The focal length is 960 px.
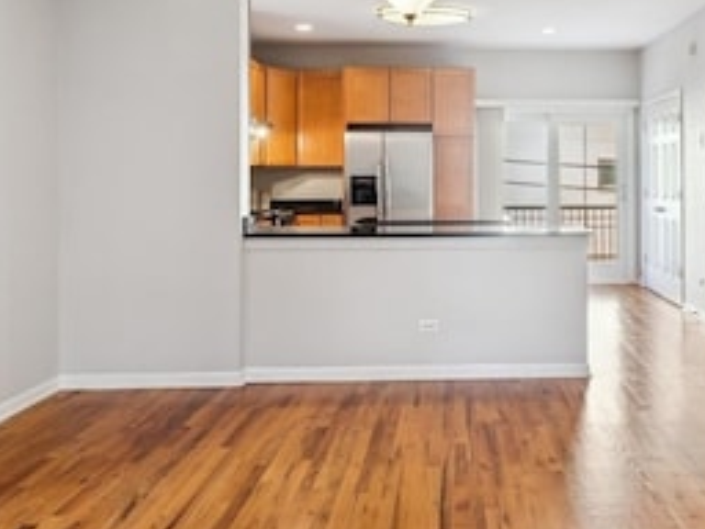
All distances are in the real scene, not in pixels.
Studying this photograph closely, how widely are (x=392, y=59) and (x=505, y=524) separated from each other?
7406 millimetres

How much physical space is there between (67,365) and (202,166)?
1.41 m

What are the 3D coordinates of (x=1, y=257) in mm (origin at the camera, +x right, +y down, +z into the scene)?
(-1792, -67, 5432)

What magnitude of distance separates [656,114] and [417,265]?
15.3 feet

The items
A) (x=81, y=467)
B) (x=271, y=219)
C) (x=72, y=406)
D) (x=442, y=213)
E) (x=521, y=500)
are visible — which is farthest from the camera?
(x=442, y=213)

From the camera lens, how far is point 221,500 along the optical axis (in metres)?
4.05

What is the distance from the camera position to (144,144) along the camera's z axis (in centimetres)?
597

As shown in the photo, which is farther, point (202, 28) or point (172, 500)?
point (202, 28)

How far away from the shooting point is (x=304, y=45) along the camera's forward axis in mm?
10331

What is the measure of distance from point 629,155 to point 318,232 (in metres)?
5.54

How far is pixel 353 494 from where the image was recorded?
4.02 metres

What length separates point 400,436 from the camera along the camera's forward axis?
4.84 metres

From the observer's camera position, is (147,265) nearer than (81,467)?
No

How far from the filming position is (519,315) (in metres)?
6.06

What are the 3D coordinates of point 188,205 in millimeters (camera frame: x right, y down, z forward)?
(-950, -373, 5969)

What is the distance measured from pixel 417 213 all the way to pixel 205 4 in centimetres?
408

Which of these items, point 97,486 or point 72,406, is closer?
point 97,486

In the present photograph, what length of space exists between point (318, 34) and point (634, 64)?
11.7ft

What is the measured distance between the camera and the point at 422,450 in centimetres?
459

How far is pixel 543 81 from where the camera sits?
10345mm

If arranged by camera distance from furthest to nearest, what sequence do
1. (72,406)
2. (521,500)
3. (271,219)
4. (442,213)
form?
1. (442,213)
2. (271,219)
3. (72,406)
4. (521,500)

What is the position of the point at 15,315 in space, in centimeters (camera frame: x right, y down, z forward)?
(-177, 24, 563)

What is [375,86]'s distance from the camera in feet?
31.5
